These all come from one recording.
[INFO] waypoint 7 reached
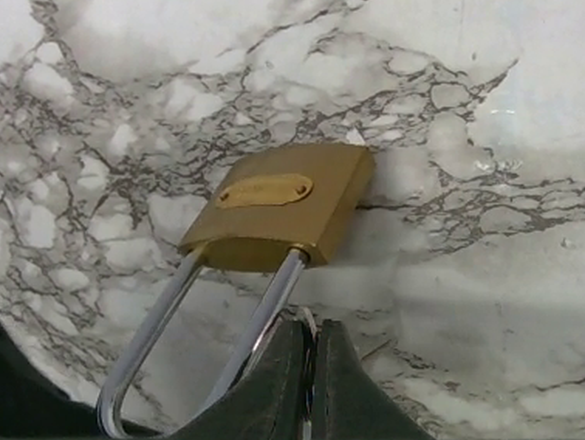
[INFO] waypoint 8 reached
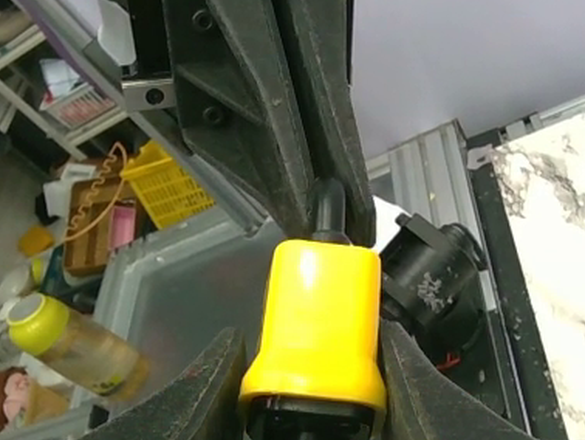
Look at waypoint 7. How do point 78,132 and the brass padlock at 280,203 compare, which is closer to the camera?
The brass padlock at 280,203
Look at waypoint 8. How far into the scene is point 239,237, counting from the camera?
85.0 centimeters
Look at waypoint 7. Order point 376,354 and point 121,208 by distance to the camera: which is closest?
Point 376,354
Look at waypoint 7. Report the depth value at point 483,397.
19.1 centimeters
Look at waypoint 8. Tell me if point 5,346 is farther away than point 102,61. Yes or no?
Yes
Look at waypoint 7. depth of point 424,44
19.9 centimeters
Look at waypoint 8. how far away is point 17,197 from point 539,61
264.1 centimeters
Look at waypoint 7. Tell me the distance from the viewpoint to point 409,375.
20.5 centimeters
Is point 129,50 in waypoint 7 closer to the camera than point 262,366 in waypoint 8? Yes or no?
No
